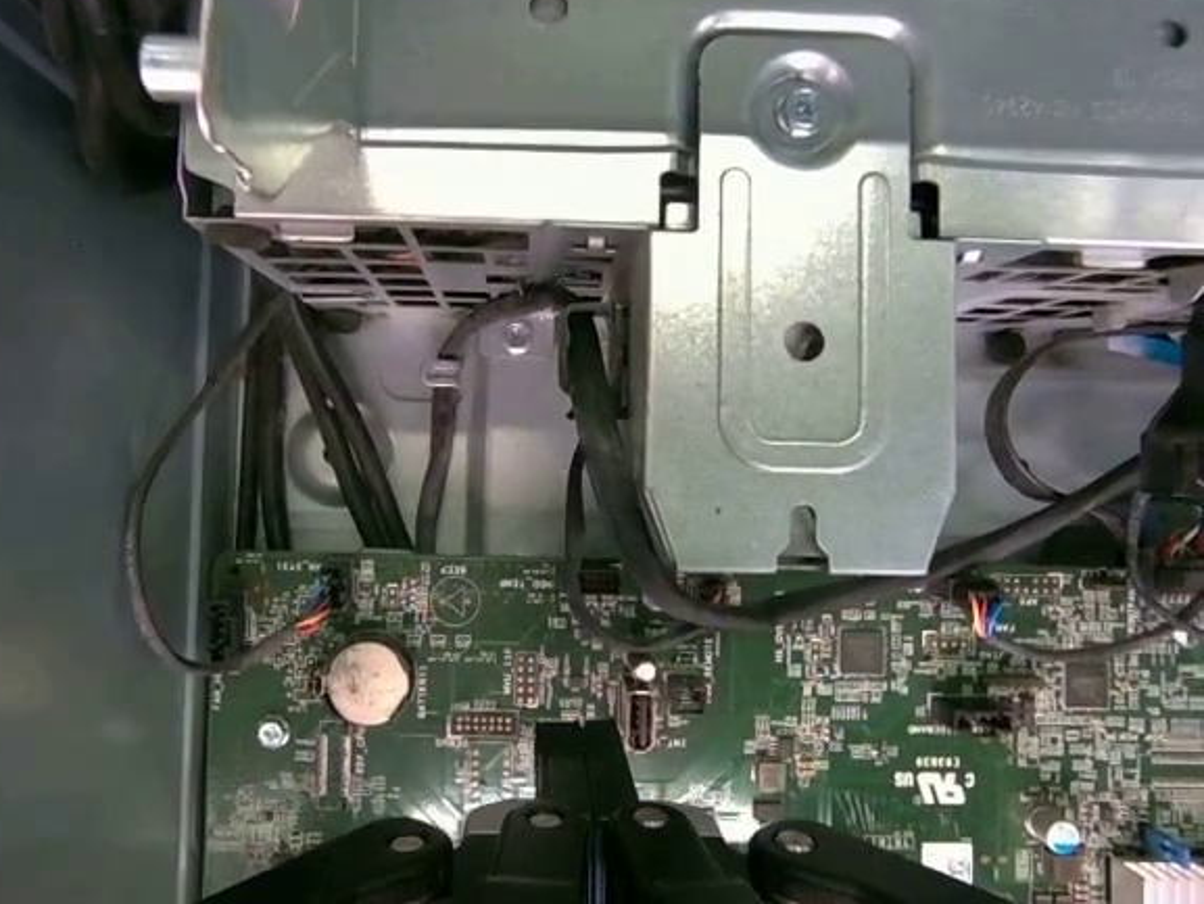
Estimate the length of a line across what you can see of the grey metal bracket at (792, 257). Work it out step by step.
Real size ≈ 8.3 cm
Edges: (792, 15), (792, 545)
Apparent size = 545 − 15 = 530 px
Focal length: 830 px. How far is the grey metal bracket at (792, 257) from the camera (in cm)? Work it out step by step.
Depth = focal length × real size ÷ apparent size = 830 × 8.3 ÷ 530 = 13.0 cm
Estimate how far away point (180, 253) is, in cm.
18.6
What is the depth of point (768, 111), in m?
0.13
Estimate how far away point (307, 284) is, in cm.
18.5
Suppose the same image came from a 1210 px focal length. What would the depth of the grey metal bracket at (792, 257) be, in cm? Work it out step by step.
Depth = focal length × real size ÷ apparent size = 1210 × 8.3 ÷ 530 = 18.9 cm
